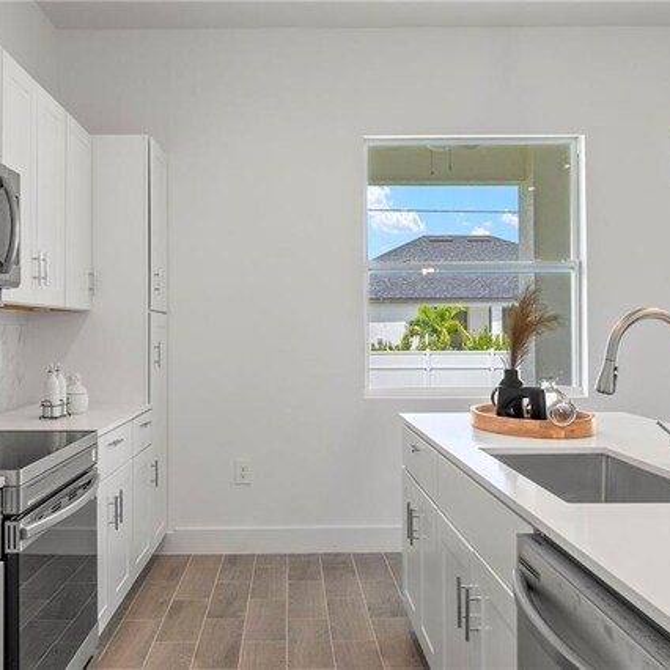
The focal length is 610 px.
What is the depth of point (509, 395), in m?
2.11
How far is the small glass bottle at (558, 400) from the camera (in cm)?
192.9
